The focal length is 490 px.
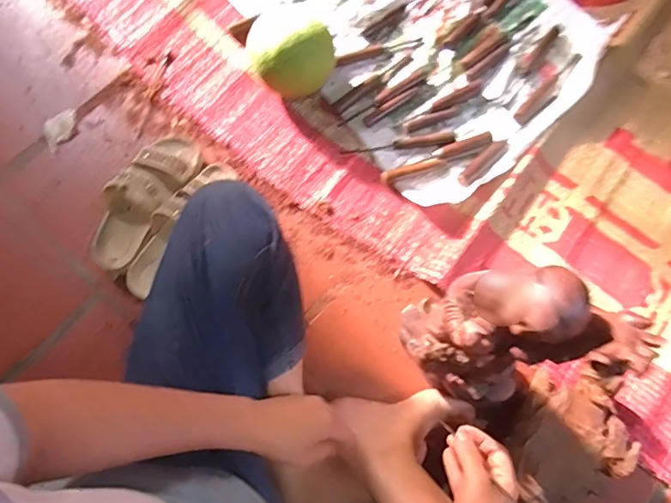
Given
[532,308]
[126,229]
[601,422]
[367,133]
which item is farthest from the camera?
[367,133]

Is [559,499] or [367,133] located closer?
[559,499]

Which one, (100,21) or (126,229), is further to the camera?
(100,21)

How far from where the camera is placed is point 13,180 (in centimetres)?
78.1

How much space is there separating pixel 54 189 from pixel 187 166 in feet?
0.69

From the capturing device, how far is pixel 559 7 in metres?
0.88

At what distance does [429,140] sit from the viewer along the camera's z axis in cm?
80.2

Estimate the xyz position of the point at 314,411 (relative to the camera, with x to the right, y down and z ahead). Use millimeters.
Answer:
(-22, 167, 511)

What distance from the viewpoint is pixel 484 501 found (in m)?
0.47

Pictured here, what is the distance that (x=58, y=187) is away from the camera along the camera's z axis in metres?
0.76

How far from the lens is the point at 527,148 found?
79.1cm

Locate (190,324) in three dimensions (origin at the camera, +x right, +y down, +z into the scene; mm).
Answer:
(-147, 74, 498)

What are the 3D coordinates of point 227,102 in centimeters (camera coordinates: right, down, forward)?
(-18.1, -25.0, 82.3)

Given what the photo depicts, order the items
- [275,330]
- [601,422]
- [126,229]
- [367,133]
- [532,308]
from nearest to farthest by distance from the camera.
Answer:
[532,308]
[275,330]
[601,422]
[126,229]
[367,133]

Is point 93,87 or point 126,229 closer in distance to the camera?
point 126,229

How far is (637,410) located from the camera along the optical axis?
26.95 inches

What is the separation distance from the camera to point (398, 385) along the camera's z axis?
27.62 inches

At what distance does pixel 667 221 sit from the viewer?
769mm

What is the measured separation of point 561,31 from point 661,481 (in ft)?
2.40

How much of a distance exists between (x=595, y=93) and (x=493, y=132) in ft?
0.60

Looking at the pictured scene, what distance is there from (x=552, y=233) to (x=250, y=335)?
0.51 metres

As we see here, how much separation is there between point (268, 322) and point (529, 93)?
61.0 cm

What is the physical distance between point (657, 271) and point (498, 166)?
28.4 cm
